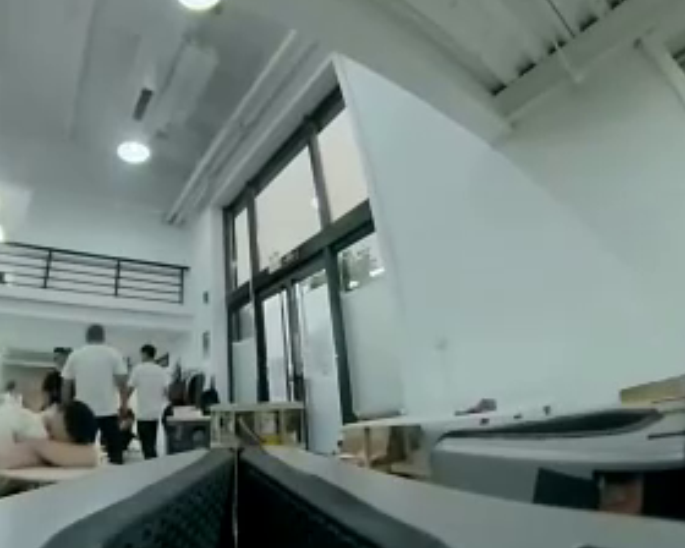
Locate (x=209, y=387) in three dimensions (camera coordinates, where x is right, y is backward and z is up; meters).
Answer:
(-1.869, -4.976, -1.685)

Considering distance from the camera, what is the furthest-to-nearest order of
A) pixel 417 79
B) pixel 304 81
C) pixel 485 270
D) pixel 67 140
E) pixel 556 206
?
pixel 67 140 > pixel 304 81 > pixel 485 270 > pixel 556 206 > pixel 417 79

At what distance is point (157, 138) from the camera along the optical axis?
5.219m

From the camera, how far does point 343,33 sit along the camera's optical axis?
4.785ft

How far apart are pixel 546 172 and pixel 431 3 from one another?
1.179m

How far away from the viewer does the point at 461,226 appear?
2603mm

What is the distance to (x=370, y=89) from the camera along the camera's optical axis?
335.2 cm

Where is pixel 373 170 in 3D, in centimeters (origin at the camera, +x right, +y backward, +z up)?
(28.9, -327.5, 91.3)

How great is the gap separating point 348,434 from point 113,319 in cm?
425.9

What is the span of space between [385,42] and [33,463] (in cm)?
215.5

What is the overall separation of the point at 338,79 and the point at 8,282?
5.530 m

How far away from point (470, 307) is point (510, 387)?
1.844 feet

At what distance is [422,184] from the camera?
113.36 inches

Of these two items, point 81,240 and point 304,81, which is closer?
point 304,81

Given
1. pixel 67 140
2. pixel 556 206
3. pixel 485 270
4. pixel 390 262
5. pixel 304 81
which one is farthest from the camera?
pixel 67 140

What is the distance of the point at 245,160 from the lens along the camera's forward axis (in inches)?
197.37

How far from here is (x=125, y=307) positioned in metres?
5.088

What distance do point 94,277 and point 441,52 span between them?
224.66 inches

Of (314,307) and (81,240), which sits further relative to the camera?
(81,240)

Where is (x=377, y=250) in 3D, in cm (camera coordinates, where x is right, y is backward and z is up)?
(34.4, -363.8, 22.2)

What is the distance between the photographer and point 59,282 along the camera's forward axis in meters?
4.665

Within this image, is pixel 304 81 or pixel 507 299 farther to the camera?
pixel 304 81

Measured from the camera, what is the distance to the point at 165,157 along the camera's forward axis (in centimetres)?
561.7
